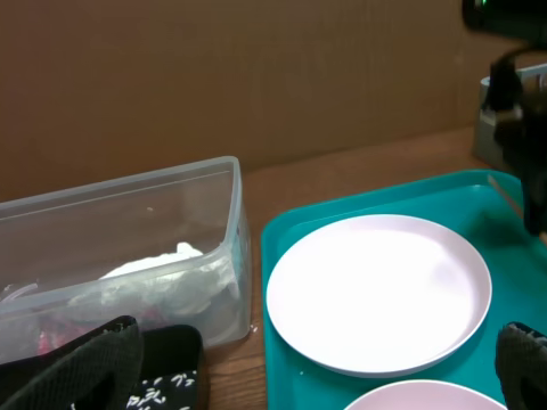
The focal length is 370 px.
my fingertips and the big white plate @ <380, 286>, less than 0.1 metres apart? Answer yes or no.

No

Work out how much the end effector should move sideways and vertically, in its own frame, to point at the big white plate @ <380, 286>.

0.053 metres to the right, 0.138 metres down

